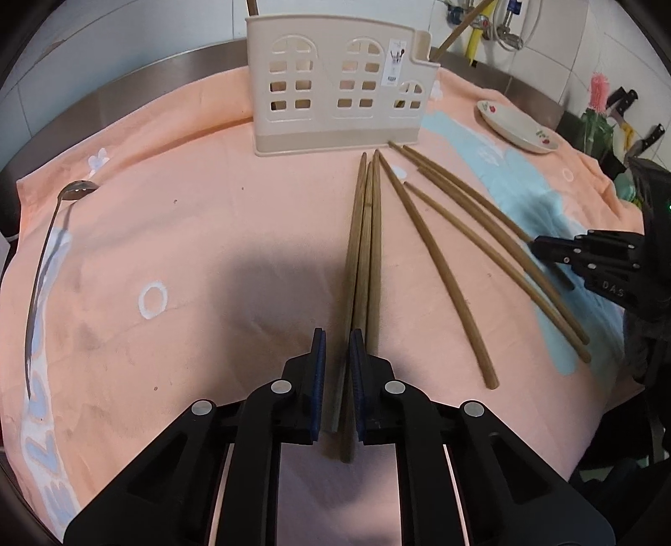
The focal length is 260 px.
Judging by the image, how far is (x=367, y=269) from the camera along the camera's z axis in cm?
16.5

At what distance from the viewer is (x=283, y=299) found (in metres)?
0.15

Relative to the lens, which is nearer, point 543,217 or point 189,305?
point 189,305

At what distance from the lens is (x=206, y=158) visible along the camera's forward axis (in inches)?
8.87

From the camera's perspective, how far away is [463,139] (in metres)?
0.31

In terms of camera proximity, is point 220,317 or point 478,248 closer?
point 220,317

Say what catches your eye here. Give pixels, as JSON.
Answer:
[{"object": "spoon", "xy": [78, 188]}]

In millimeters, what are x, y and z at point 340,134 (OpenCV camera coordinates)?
(3, -137, 233)

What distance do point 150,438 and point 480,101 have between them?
0.66m

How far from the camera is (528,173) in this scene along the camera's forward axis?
0.946 feet

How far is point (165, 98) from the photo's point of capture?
20.5 cm

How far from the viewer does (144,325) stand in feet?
0.42

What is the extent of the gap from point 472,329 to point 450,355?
0.96 inches

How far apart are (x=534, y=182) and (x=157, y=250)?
1.459 feet

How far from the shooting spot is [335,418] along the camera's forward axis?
0.372 feet

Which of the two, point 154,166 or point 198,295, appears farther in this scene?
point 154,166

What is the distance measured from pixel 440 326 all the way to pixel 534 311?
0.09m

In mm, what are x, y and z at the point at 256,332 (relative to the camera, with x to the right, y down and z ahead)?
(-45, 34, 136)
